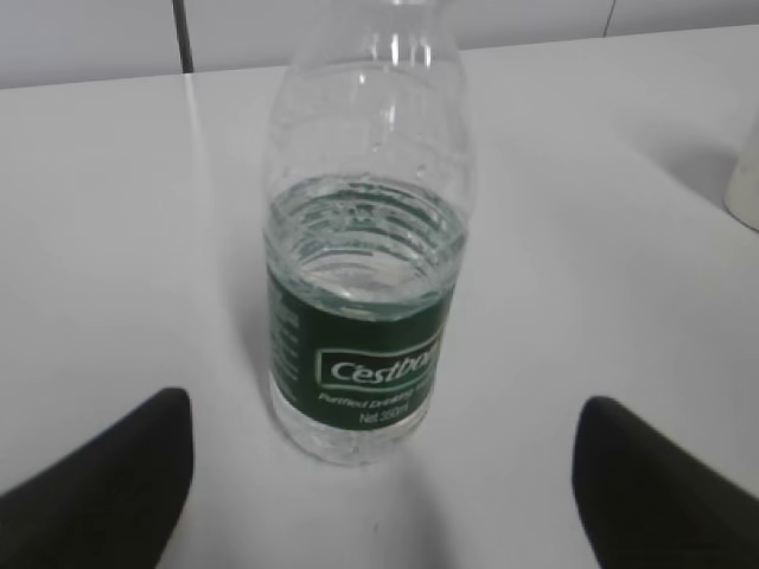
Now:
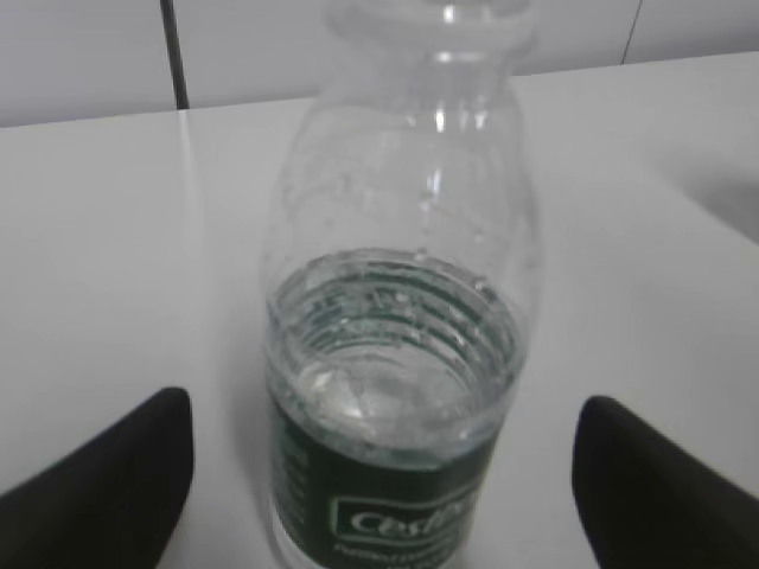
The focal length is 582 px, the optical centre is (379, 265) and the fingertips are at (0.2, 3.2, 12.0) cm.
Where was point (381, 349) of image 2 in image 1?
[361, 256]
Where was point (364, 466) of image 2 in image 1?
[341, 318]
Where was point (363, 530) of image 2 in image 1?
[341, 378]
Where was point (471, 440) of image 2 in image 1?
[424, 300]
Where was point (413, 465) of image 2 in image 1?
[378, 316]
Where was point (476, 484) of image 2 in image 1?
[429, 344]
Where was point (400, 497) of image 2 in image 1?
[368, 347]
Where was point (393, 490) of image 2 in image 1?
[363, 340]
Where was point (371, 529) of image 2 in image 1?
[347, 376]
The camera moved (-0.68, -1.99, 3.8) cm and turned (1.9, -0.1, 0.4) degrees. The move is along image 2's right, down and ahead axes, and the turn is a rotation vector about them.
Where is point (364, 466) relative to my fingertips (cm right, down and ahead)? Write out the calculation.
In image 1: (341, 318)
Lens distortion: small
With the camera's turn undone = (341, 318) rotated by (-1.9, 0.1, -0.4) degrees = (342, 338)
Parallax in y = 338 - 466 = -128 px
Pixels from centre = 338 - 265 = 73 px
Depth = (focal length * move down - pixels from centre * move ahead) / parallax = (582 * (-1.99) - 73 * 3.8) / (-128) = (-1158.18 - 277.4) / (-128) = -1435.58 / (-128) = 11.2 cm
Right of the camera = (x - centre x) * depth / focal length = (364 - 379) * 11.2 / 582 = -0.3 cm
Down from the camera = (y - centre y) * depth / focal length = (466 - 265) * 11.2 / 582 = 3.9 cm
From the fingertips = (right, down, depth) - fingertips = (-0.3, 3.9, 11.2) - (0.2, 3.2, 12.0) = (-0.5, 0.7, -0.8) cm
Between the fingers? yes
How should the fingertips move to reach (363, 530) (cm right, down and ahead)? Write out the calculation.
In image 1: (341, 378)
Lens distortion: small
With the camera's turn undone = (341, 378) rotated by (-1.9, 0.1, -0.4) degrees = (343, 398)
Parallax in y = 398 - 530 = -132 px
Pixels from centre = 398 - 265 = 133 px
Depth = (focal length * move down - pixels from centre * move ahead) / parallax = (582 * (-1.99) - 133 * 3.8) / (-132) = (-1158.18 - 505.4) / (-132) = -1663.58 / (-132) = 12.6 cm
Right of the camera = (x - centre x) * depth / focal length = (363 - 379) * 12.6 / 582 = -0.3 cm
Down from the camera = (y - centre y) * depth / focal length = (530 - 265) * 12.6 / 582 = 5.7 cm
From the fingertips = (right, down, depth) - fingertips = (-0.3, 5.7, 12.6) - (0.2, 3.2, 12.0) = (-0.5, 2.5, 0.6) cm
Between the fingers? no
